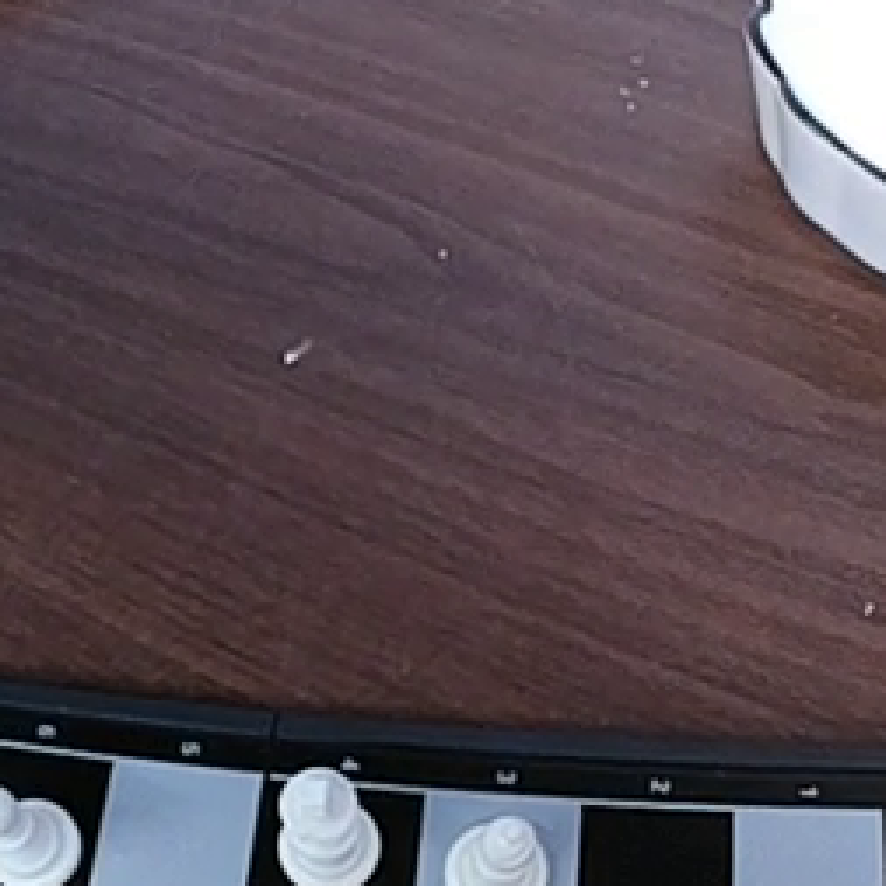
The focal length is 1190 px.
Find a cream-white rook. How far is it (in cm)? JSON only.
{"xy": [330, 842], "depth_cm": 21.3}
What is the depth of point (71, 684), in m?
0.27
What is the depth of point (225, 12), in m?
0.40
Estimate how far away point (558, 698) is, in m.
0.26
